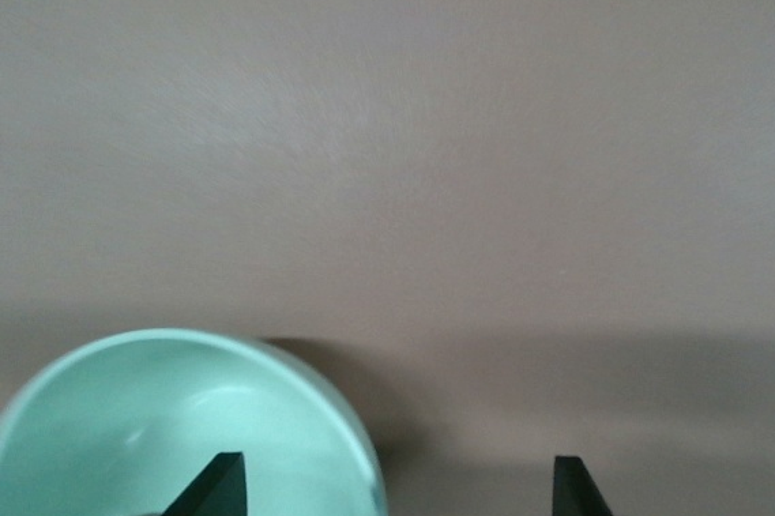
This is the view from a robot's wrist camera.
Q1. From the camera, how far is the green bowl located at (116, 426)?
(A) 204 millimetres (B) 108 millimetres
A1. (A) 204 millimetres

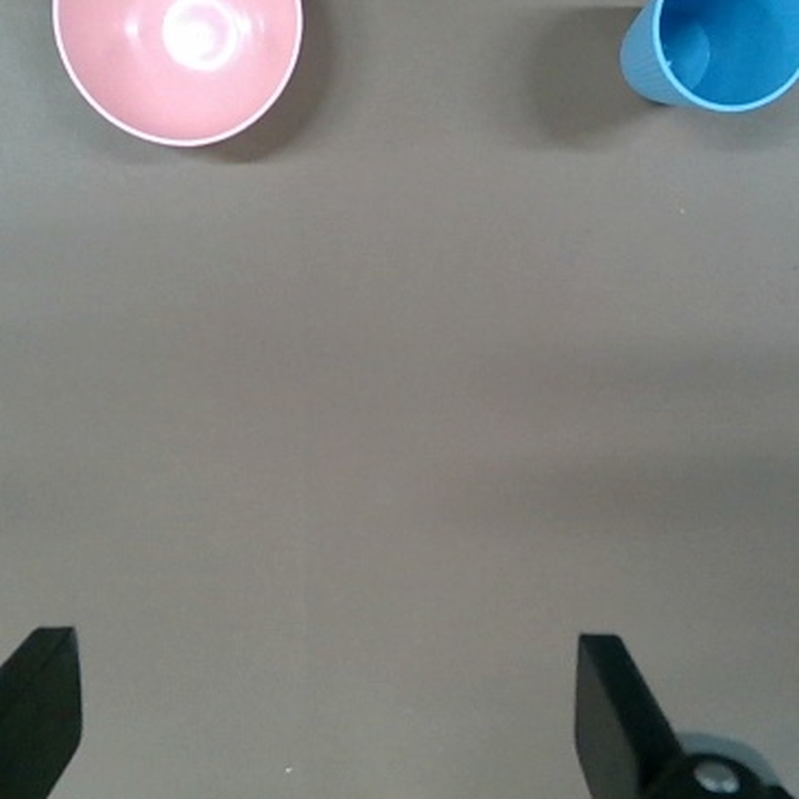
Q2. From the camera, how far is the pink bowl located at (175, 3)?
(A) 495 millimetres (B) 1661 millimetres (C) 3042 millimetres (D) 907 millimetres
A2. (A) 495 millimetres

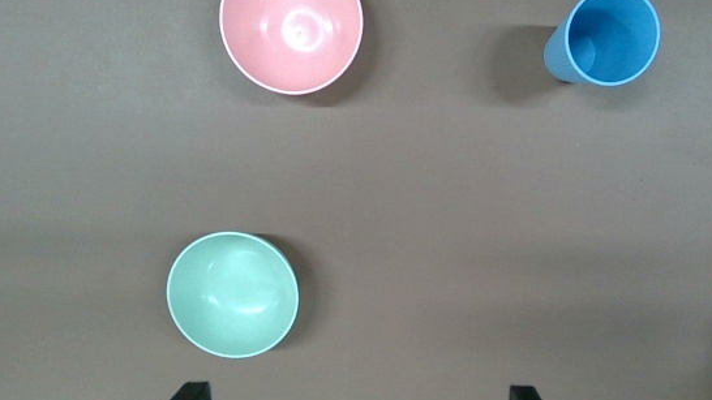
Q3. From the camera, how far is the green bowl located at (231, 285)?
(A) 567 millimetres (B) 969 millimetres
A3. (A) 567 millimetres

